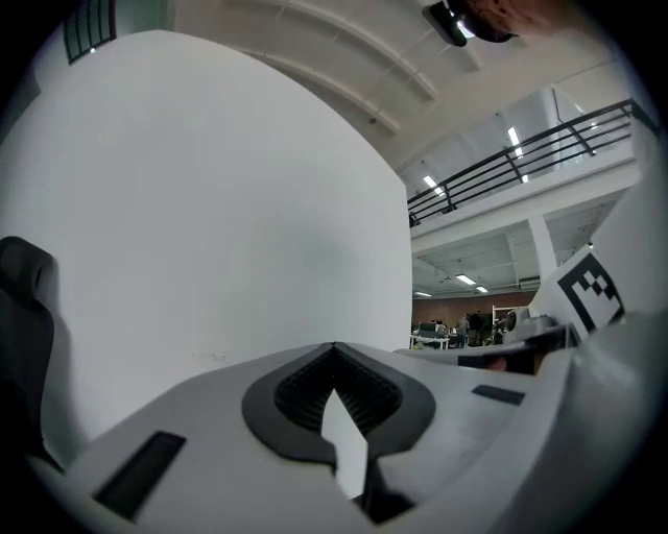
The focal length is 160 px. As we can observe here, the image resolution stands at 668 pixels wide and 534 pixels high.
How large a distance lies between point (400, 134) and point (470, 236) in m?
3.804

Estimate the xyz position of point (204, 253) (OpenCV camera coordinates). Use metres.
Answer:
(-0.325, -0.034, 0.332)

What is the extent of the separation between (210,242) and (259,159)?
0.330 metres

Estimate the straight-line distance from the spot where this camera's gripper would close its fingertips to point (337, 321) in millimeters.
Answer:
398

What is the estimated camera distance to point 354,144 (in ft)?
2.388

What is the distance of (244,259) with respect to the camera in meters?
0.384

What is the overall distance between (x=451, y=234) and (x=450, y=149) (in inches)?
155.31

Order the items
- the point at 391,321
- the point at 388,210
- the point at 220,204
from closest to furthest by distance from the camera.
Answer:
the point at 220,204
the point at 391,321
the point at 388,210

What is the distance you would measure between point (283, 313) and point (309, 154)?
0.602 metres

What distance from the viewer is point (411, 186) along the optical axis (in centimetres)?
540.6

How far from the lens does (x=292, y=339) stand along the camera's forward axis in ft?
1.339

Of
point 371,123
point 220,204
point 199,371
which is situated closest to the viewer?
point 199,371

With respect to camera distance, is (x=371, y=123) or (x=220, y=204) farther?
(x=371, y=123)

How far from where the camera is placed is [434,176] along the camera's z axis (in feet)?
15.454

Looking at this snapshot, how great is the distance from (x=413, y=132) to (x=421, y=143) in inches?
19.28

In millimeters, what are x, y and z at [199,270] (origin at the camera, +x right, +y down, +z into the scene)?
(-328, 8, 322)

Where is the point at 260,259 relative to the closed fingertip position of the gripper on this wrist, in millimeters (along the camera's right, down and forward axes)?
(-205, -75, 295)

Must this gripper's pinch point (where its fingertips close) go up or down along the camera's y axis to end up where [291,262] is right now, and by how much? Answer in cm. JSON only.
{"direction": "up", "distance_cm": 6.8}

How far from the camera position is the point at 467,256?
2827mm

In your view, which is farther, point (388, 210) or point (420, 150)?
point (420, 150)

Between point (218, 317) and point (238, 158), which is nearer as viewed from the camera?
point (218, 317)

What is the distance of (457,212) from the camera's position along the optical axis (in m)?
1.971

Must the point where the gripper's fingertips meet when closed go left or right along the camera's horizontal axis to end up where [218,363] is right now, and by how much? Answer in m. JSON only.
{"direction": "left", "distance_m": 0.289}

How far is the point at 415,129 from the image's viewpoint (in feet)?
10.069

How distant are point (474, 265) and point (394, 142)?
13.315 ft

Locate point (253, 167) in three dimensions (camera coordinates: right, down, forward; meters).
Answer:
(-0.261, -0.327, 0.432)

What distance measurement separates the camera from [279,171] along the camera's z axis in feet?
1.568
